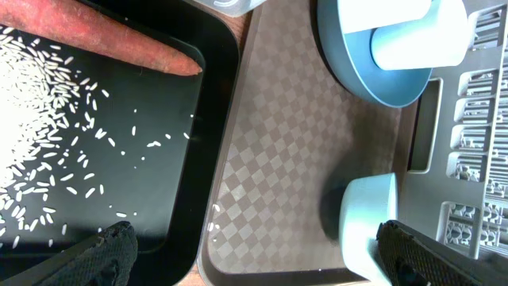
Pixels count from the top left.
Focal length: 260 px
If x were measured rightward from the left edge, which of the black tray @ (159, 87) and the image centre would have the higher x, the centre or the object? the centre
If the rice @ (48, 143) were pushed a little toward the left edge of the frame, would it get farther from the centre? yes
